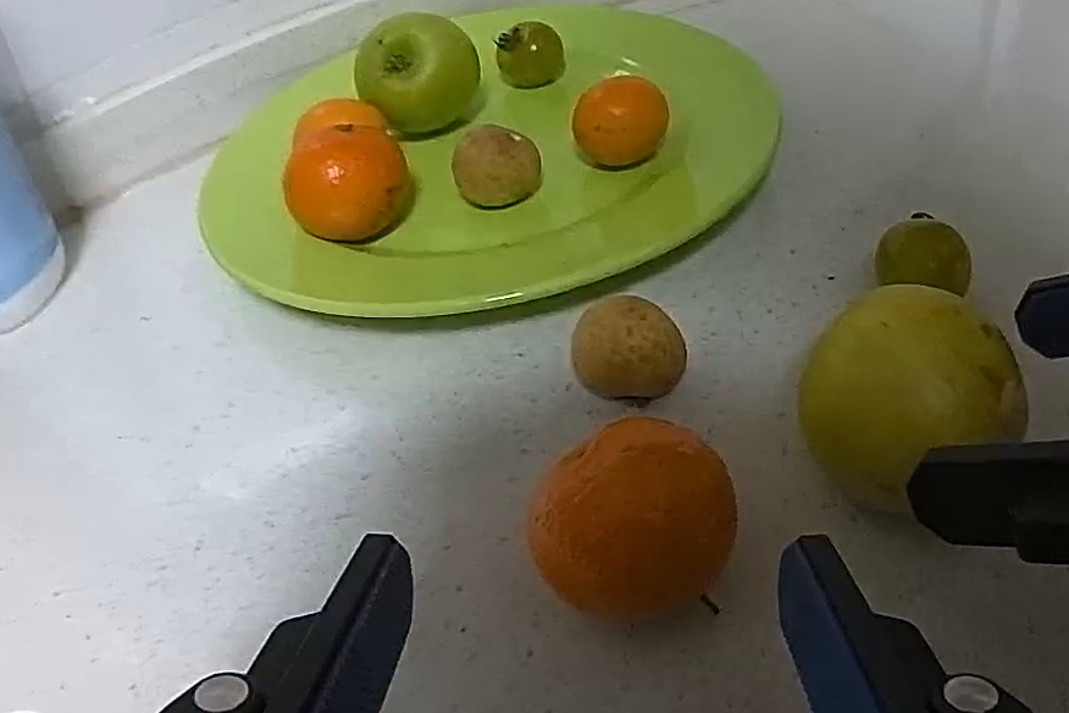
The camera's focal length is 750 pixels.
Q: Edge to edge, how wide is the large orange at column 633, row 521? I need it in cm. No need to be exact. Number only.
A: 4
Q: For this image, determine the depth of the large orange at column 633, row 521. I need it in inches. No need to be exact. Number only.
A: 5
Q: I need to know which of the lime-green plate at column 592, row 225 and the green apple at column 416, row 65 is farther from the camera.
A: green apple
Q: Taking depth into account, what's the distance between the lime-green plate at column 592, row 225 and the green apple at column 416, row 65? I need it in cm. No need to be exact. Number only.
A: 10
